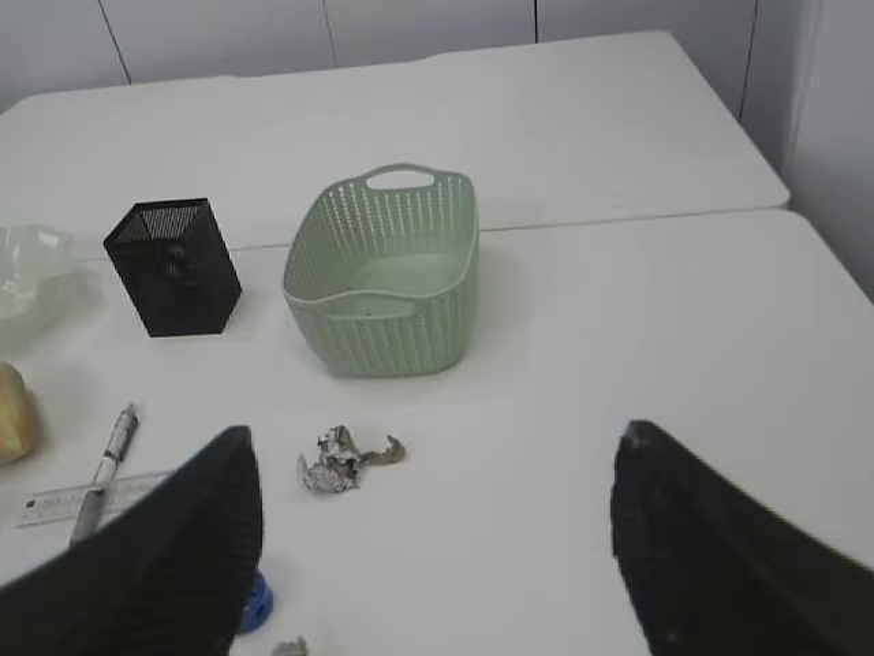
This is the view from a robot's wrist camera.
the crumpled paper @ (336,461) distance from lens (centimeters): 47.5
side offset from the gripper to the crumpled paper @ (336,461) (centimeters): left: 6.4
wrist image vertical delta from the gripper axis to the crumpled paper @ (336,461) (centimeters): down: 22.6
